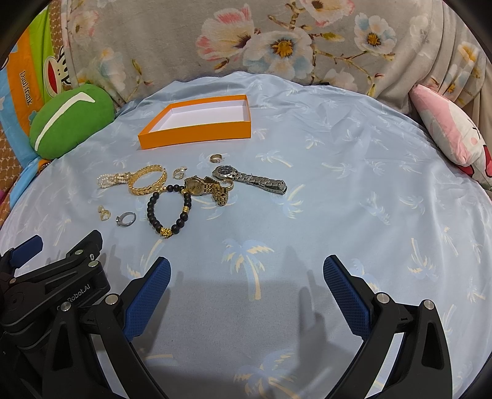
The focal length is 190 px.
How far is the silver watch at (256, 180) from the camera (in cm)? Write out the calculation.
Real size ≈ 9.3 cm
Edge pixels: (213, 170), (287, 187)
Size in the image = √((287 - 213)² + (187 - 170)²) = 76 px
Distance from the camera = focal length × real size / size in the image = 190 × 9.3 / 76 = 23.3 cm
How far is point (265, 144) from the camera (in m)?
0.29
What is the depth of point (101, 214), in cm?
18.9
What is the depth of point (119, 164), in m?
0.28
